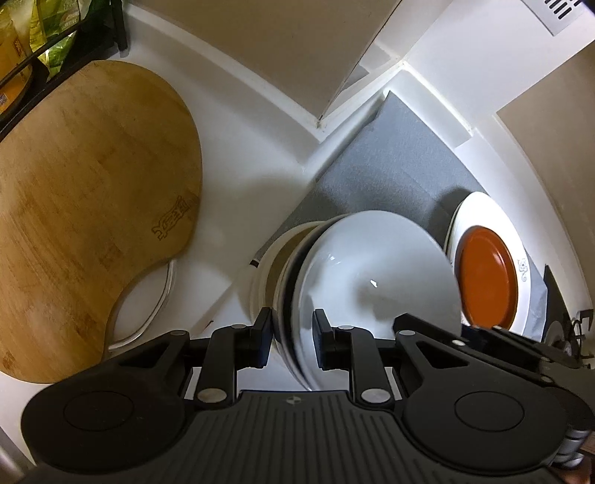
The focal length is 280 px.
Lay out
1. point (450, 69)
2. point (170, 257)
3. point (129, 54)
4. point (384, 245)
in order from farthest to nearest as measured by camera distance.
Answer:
point (450, 69) > point (129, 54) > point (170, 257) > point (384, 245)

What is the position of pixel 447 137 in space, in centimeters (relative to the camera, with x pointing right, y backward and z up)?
(24.6, -37.3, 18.3)

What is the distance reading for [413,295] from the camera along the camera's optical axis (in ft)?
0.60

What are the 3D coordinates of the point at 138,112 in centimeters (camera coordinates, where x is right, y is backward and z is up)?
(-16.4, -22.9, 14.4)

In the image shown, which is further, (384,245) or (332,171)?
(332,171)

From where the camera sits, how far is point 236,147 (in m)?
0.27

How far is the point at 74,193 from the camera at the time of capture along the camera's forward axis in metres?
0.19

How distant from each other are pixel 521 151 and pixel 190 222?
1.997 feet

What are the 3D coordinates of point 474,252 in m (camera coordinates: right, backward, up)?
(0.239, -0.316, -0.002)

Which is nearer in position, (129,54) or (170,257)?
(170,257)

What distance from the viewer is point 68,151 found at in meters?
0.20

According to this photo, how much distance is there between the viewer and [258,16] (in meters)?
0.19

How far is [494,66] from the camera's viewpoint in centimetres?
24.1

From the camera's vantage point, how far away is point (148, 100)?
23.5 cm

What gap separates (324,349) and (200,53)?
1.073 feet

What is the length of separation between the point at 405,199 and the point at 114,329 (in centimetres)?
33.8

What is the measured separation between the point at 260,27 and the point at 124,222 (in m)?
0.22

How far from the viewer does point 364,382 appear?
0.07m

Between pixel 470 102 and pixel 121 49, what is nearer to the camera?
pixel 121 49

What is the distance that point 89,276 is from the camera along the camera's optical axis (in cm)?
18.6

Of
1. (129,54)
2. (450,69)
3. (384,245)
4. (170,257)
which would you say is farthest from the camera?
(450,69)

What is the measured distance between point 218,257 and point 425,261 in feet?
0.56

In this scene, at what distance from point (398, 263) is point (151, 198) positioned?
0.21m
